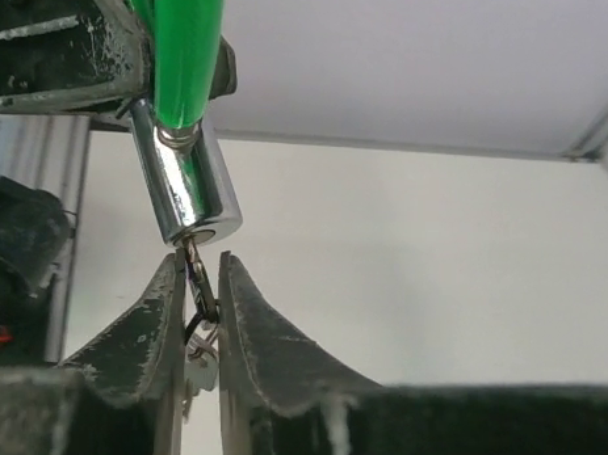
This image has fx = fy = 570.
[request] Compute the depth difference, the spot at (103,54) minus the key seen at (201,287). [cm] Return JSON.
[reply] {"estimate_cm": 2.2}
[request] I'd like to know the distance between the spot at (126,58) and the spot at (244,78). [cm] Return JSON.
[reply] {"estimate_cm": 60.3}
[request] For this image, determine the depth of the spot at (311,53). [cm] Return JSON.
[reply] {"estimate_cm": 70.4}
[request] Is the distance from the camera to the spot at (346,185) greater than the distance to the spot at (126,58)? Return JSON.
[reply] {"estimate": true}
